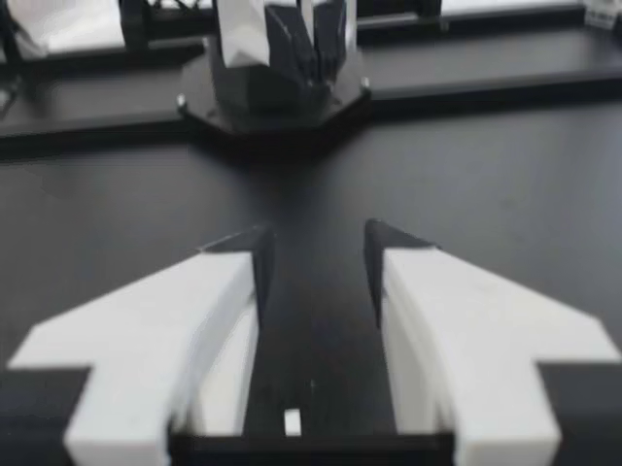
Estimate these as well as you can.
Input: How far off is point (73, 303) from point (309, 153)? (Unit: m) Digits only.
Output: 0.259
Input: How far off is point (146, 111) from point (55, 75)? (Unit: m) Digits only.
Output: 0.164
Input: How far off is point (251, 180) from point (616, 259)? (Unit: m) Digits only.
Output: 0.316
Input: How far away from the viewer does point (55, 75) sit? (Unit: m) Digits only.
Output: 0.756
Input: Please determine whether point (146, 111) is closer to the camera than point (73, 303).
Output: no
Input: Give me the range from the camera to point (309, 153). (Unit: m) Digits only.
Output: 0.603
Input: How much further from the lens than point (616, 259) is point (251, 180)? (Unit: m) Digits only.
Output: 0.103
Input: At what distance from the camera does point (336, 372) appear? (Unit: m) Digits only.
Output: 0.411
